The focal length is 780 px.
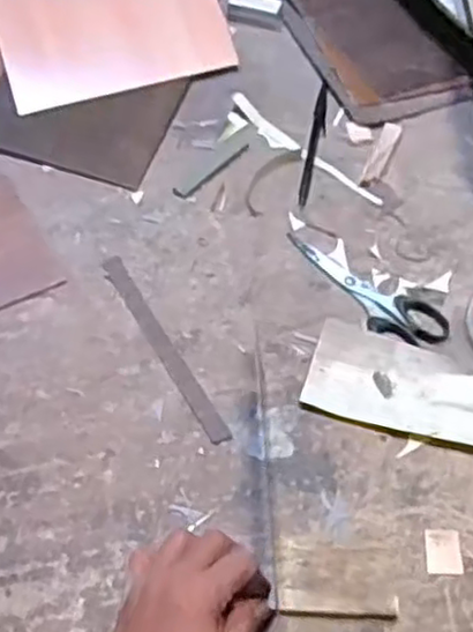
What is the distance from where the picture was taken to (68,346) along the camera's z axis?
0.60 m

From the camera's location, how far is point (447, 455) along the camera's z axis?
57.0 centimetres

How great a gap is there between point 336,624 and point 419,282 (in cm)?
29.0

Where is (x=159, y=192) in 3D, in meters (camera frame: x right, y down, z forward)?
(-0.069, -0.105, 0.699)

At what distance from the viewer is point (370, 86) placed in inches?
30.49

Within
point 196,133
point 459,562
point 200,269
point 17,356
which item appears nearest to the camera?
point 459,562

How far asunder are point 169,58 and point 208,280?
0.801ft

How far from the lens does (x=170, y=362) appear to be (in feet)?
1.99

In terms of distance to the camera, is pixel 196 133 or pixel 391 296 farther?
pixel 196 133

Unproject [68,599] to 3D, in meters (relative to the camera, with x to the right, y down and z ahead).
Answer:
(-0.112, 0.190, 0.493)

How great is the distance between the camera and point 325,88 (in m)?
0.78

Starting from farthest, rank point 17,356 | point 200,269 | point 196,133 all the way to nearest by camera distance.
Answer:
point 196,133
point 200,269
point 17,356

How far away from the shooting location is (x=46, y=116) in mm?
737

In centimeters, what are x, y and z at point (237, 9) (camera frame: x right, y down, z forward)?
(-0.4, -29.7, 82.3)

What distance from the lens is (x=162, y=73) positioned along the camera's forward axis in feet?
2.48

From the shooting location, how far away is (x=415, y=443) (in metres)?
0.58

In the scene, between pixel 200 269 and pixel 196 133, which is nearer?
pixel 200 269

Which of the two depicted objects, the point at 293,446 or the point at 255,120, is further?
the point at 255,120

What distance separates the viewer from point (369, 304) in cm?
64.1

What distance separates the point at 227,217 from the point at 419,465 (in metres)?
0.27

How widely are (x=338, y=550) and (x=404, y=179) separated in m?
0.34

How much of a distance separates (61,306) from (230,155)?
0.22m

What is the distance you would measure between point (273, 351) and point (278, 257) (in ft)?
0.30
